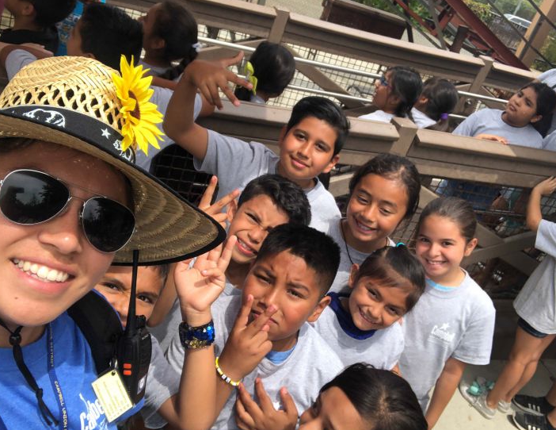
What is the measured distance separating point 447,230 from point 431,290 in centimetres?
31

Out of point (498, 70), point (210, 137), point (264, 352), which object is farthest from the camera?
point (498, 70)

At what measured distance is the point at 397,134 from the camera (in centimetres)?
263

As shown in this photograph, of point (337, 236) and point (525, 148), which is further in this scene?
point (525, 148)

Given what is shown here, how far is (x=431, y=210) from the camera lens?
7.90ft

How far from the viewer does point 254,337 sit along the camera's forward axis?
147 cm

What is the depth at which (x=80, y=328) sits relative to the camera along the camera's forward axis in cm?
115

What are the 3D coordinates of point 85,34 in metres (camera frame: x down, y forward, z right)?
(-0.91, 2.40, -0.98)

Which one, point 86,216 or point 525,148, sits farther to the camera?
point 525,148

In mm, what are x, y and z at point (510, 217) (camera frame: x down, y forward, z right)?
(19, 3264, 1620)

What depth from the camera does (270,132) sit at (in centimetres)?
245

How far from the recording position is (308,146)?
7.46 ft

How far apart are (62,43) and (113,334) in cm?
282

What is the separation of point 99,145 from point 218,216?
761 millimetres

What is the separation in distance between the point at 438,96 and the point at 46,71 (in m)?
3.90

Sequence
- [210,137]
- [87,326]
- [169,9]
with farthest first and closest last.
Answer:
[169,9], [210,137], [87,326]

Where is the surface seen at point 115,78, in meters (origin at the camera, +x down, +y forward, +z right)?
(-0.28, 0.98, -0.34)

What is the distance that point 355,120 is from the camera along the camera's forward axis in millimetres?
2628

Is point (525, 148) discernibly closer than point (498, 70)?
Yes

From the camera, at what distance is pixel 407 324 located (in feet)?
7.71

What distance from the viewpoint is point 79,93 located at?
932 millimetres

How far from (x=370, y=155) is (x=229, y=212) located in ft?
3.27

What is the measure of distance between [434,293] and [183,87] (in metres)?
1.54
